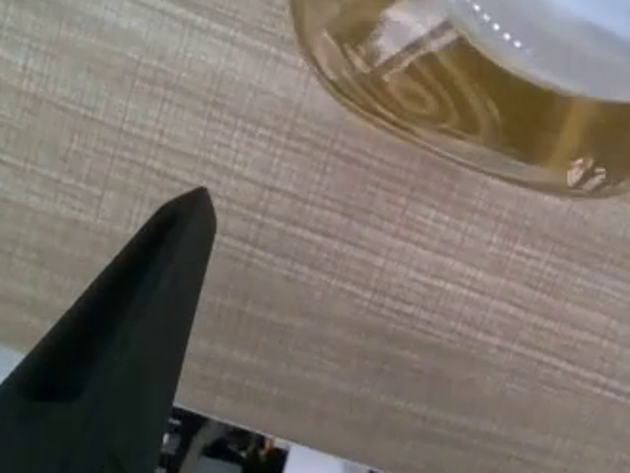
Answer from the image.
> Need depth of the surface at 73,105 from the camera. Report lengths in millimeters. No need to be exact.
Around 205 millimetres
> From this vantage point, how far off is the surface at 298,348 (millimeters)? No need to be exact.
Around 208 millimetres
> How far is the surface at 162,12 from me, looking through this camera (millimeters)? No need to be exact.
Around 197 millimetres
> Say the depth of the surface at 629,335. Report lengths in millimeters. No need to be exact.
Around 192 millimetres
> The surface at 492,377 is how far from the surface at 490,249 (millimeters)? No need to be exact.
Around 43 millimetres
